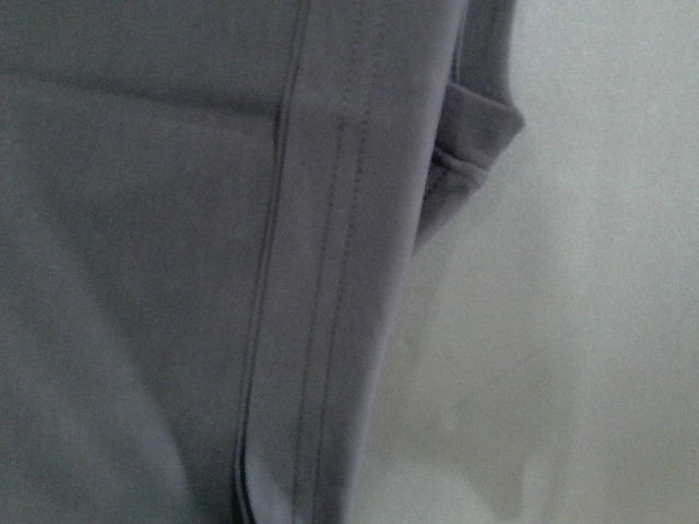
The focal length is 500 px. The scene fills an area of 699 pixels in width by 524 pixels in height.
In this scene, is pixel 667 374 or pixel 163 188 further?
pixel 667 374

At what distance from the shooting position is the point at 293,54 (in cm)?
13.6

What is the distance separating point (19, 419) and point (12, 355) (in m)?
0.018

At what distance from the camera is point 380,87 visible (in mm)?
135

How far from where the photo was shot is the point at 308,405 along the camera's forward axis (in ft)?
0.469

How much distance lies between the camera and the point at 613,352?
15.7 cm

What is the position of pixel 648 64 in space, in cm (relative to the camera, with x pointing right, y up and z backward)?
(9.0, 5.9, -15.2)

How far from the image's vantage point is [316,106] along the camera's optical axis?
13.6cm

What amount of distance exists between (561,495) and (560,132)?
0.112m

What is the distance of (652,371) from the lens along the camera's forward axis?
160mm

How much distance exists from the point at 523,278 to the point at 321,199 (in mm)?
65

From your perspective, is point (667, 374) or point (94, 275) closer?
point (94, 275)

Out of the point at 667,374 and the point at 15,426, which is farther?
the point at 667,374

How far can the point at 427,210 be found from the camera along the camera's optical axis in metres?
0.144

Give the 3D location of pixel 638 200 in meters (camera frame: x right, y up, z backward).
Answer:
(0.088, 0.018, -0.155)

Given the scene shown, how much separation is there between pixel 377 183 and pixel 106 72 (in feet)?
0.252

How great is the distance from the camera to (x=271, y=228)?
0.139 metres

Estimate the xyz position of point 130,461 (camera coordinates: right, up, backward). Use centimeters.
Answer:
(-6.0, -5.5, -13.8)

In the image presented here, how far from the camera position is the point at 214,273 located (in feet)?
0.456

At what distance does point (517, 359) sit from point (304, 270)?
0.231 feet

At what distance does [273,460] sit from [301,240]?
0.205ft
